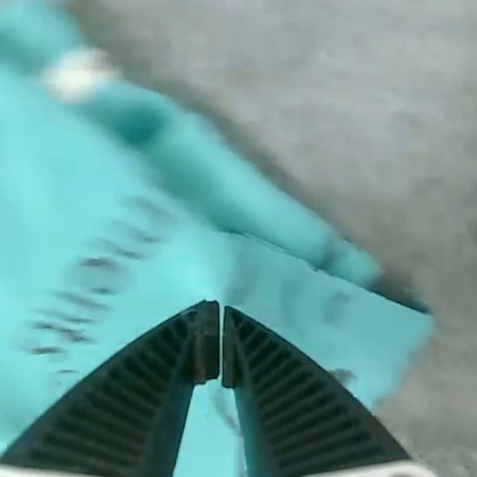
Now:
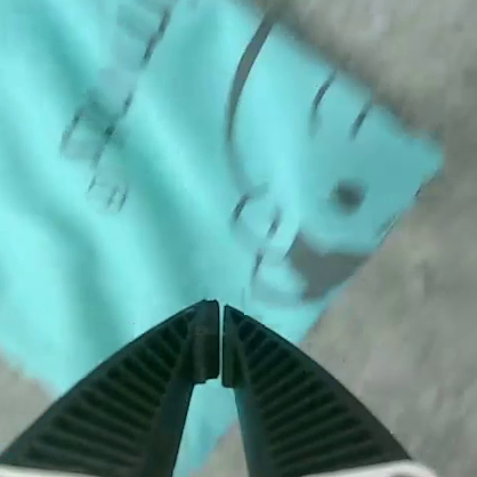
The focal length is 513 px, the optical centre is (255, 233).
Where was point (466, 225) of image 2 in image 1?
[452, 387]
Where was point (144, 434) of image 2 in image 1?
on the gripper
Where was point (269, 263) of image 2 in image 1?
hidden
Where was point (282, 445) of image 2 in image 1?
on the gripper
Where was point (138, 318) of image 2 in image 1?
hidden
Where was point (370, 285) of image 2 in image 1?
hidden
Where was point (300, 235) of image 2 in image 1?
hidden
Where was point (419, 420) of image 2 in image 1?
out of view
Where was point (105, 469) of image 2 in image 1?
on the gripper
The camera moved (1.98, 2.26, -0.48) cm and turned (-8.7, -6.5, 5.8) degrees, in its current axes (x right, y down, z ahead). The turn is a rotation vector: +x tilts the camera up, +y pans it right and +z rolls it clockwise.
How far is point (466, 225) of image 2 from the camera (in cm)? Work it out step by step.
Match in image 1: (452, 387)
Lens distortion: small
With the camera's turn undone = (452, 387) rotated by (8.7, 6.5, -5.8) degrees = (526, 287)
Parallax in y = 287 - 225 = 62 px
Pixels from centre = 287 - 233 = 54 px
Depth = (focal length * move down - pixels from centre * move ahead) / parallax = (513 * 2.26 - 54 * (-0.48)) / 62 = (1159.38 - (-25.92)) / 62 = 1185.3 / 62 = 19.1 cm
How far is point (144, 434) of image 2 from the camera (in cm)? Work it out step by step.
Match in image 1: it moves with the camera, so can't triangulate
Estimated depth ~ 8.7 cm
